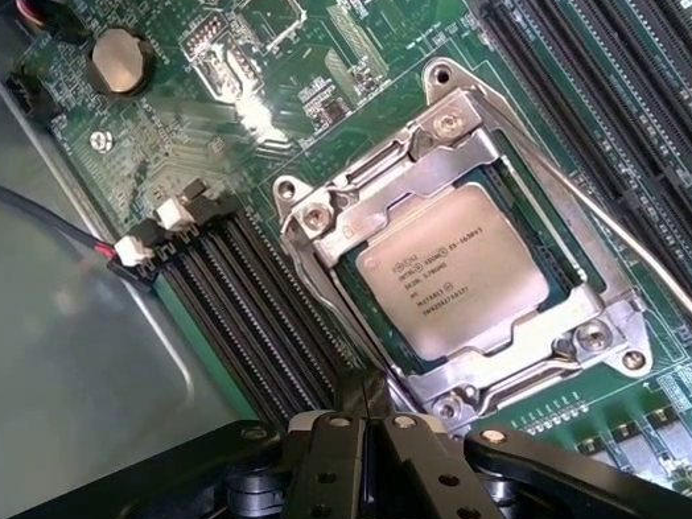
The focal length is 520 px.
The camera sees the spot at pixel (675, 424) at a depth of 0.146 metres.
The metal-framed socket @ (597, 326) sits 0.141 metres from the camera.
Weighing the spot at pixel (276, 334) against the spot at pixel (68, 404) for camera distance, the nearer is the spot at pixel (68, 404).
